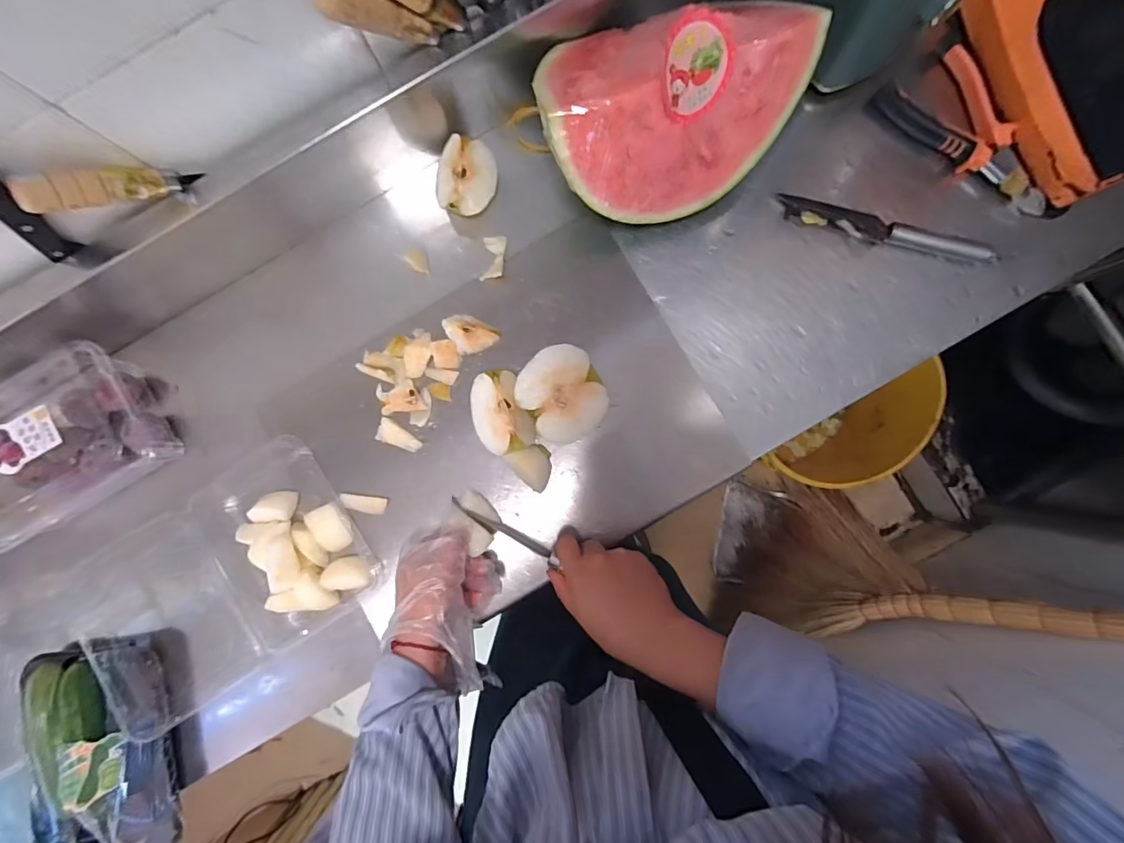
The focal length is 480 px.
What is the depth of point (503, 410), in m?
0.43
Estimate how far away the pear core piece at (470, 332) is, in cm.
46.6
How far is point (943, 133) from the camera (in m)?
0.45
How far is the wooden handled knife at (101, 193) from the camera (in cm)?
36.4
